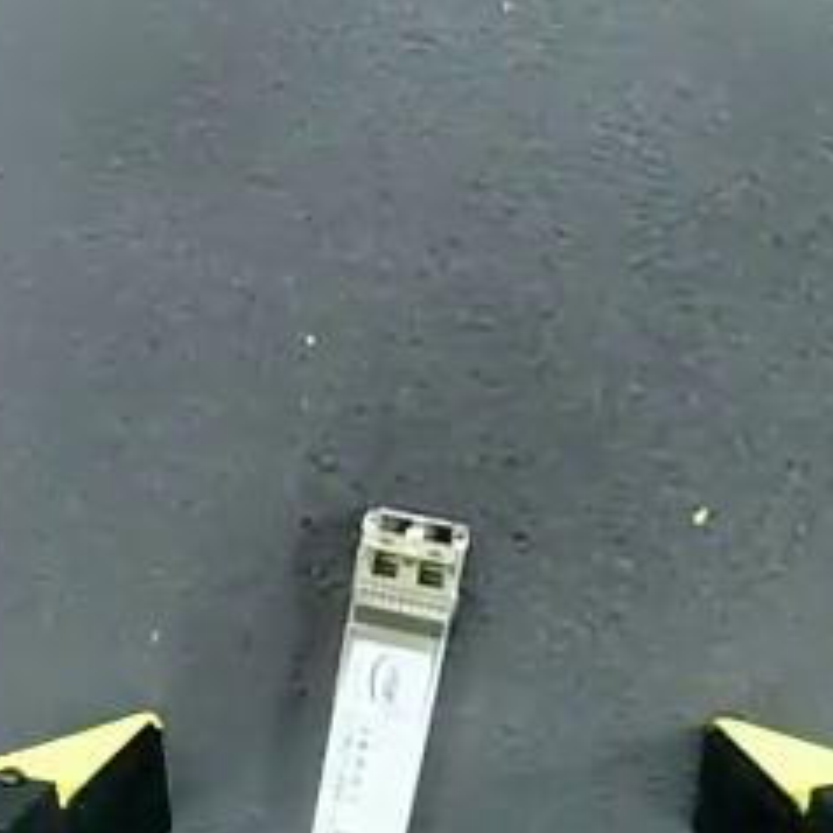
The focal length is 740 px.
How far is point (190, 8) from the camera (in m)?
0.105
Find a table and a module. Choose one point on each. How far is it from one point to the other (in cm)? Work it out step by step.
Table: pixel (680, 131), depth ≈ 10.0 cm
Module: pixel (383, 691), depth ≈ 9.5 cm
Offset in the image plane ≈ 9.3 cm
Depth offset = 10.0 − 9.5 = 0.5 cm
Distance = √(offset in the image plane² + depth offset²) = √(9.3² + 0.5²) = 9.3 cm
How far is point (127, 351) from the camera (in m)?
0.105
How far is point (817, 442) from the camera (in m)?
0.098
